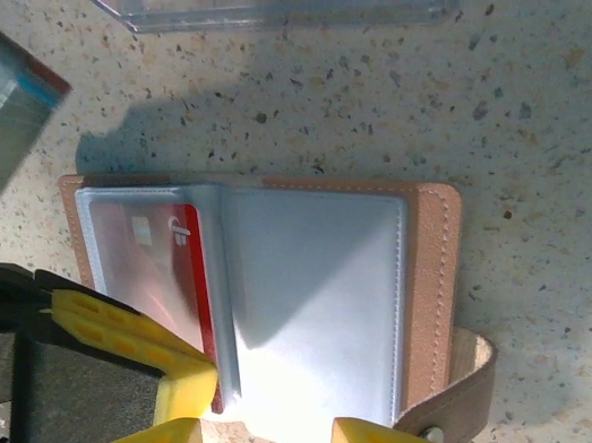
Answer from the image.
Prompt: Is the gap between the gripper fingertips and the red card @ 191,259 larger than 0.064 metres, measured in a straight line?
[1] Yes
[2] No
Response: [1]

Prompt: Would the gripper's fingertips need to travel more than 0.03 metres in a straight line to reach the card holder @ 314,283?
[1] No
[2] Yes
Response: [2]

